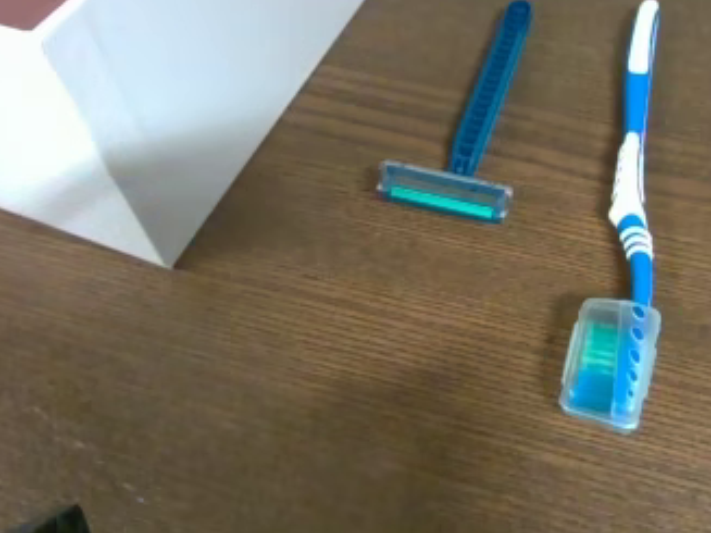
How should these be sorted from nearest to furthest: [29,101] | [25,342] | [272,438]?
[29,101] < [272,438] < [25,342]

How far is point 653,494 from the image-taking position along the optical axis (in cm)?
17.9

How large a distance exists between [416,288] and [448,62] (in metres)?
0.108

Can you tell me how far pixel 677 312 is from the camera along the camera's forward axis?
208 millimetres

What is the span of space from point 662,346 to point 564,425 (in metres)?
0.040

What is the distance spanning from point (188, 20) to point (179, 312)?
8.7cm

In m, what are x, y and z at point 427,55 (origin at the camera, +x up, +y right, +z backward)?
(0.085, 0.030, -0.287)

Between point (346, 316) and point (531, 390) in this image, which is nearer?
point (531, 390)

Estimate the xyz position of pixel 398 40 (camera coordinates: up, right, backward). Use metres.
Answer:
(0.093, 0.019, -0.294)

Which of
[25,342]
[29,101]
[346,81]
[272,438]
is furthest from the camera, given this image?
[346,81]

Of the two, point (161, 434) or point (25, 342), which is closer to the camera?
point (161, 434)

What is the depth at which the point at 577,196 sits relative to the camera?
23.8 cm

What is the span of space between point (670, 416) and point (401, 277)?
9.2 cm

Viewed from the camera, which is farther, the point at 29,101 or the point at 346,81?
the point at 346,81

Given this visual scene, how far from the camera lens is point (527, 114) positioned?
26.3 centimetres

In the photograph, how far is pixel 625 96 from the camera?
25.3 centimetres

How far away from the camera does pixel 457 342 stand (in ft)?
0.695

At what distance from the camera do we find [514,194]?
0.242 meters

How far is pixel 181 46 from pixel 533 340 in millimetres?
133

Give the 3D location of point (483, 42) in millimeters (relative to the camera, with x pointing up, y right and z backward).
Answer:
(92, 53, -288)

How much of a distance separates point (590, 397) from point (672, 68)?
153 mm

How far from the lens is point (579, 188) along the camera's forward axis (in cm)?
24.0

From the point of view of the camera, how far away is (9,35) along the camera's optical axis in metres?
0.166
